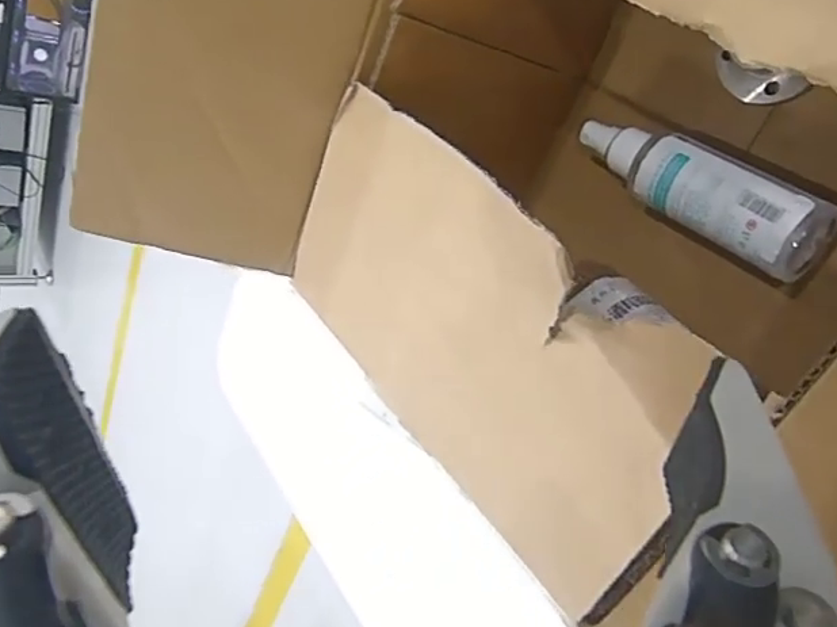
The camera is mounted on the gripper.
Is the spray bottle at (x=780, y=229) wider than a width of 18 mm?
Yes
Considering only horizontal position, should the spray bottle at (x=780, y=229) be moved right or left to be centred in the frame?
left
